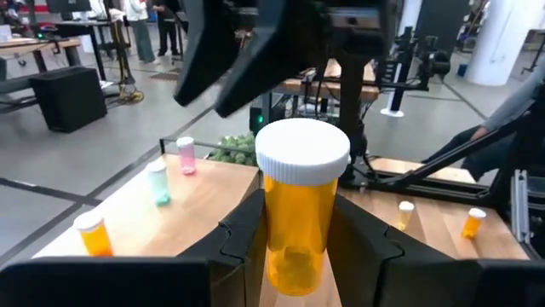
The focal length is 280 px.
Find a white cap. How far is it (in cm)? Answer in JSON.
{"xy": [301, 144], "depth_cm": 8.5}
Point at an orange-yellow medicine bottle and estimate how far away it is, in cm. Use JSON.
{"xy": [89, 225], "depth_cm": 28.0}
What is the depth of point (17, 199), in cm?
187.7
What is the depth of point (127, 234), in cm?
35.1
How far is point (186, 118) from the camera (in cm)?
322.6
